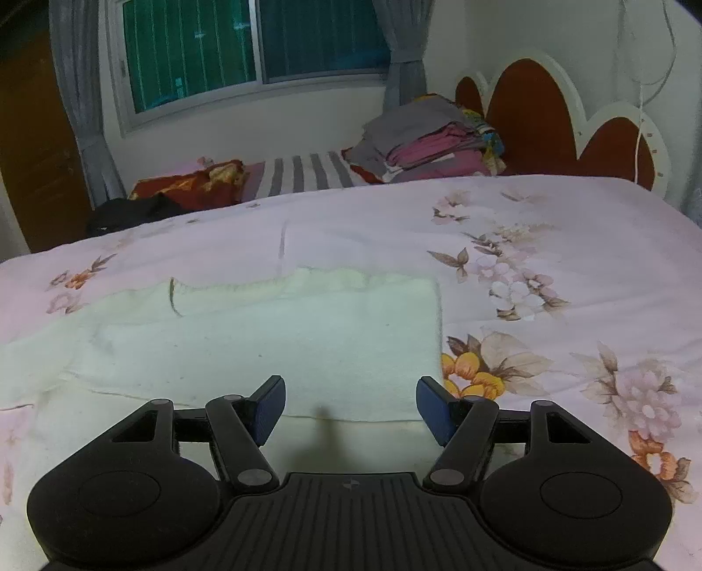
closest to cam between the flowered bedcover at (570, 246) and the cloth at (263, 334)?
the cloth
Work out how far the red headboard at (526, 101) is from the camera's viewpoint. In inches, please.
approx. 40.8 in
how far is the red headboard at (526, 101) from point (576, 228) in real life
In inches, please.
approx. 41.3 in
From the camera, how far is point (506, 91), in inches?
approx. 44.6 in
